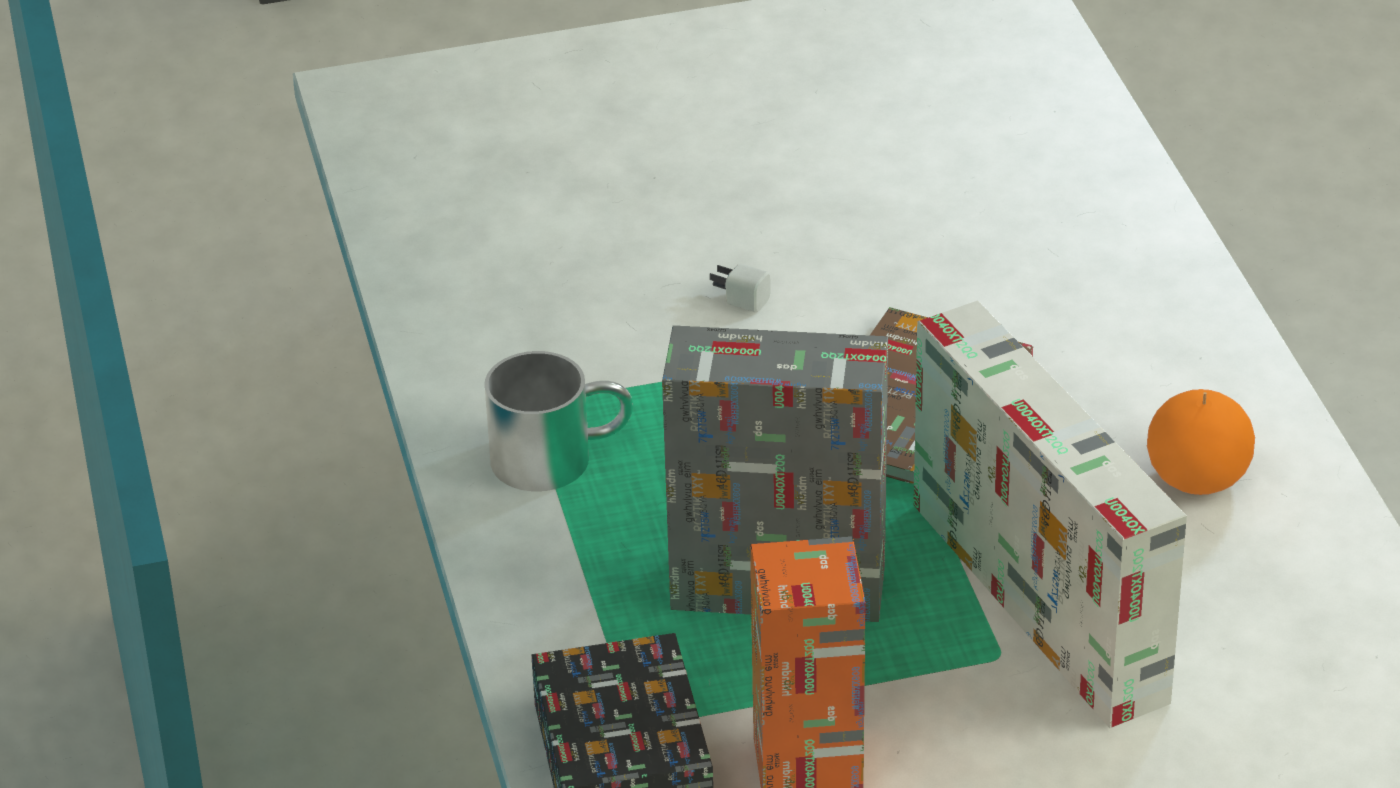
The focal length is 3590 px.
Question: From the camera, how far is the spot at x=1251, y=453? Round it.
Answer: 2.7 meters

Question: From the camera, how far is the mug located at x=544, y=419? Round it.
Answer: 2.7 meters

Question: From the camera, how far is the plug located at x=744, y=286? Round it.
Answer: 2.9 meters

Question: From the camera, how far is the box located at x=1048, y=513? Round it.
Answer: 2.5 meters

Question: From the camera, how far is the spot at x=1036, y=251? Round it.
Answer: 3.0 meters

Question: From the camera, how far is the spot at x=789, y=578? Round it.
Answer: 2.4 meters

